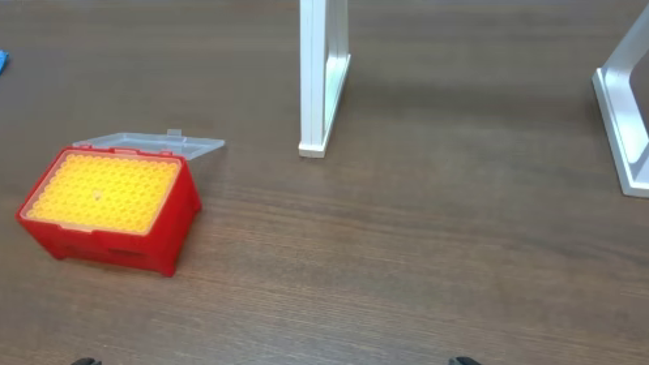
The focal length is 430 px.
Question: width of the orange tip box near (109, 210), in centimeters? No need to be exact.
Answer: 14cm

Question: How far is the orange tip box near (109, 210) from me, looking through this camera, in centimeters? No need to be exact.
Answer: 34cm

